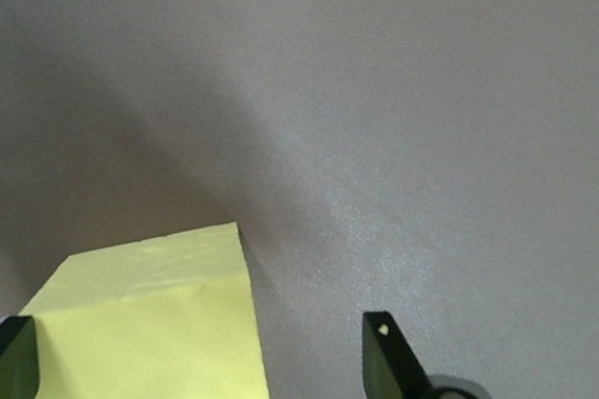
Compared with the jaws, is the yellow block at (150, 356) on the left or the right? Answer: left
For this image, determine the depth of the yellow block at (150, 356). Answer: 146mm
